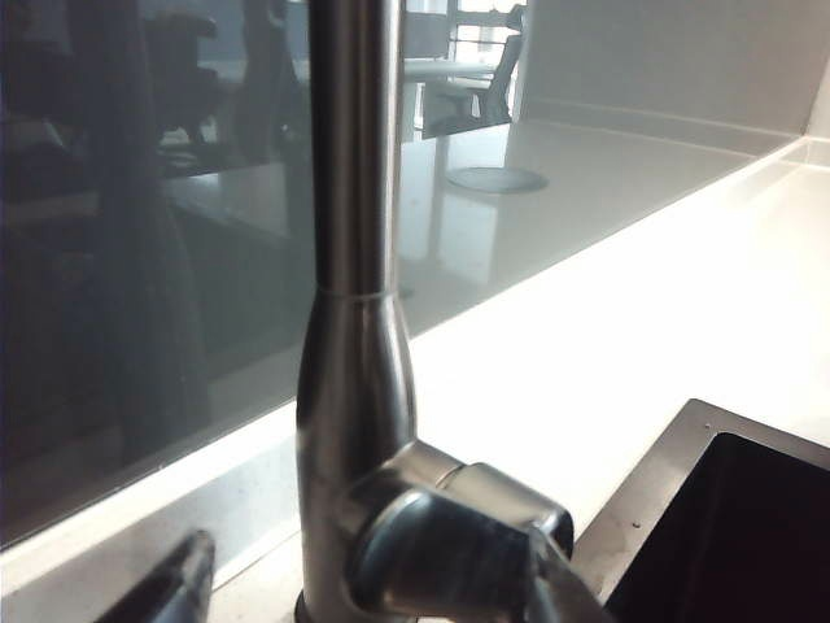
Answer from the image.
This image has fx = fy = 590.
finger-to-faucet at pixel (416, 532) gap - 2 inches.
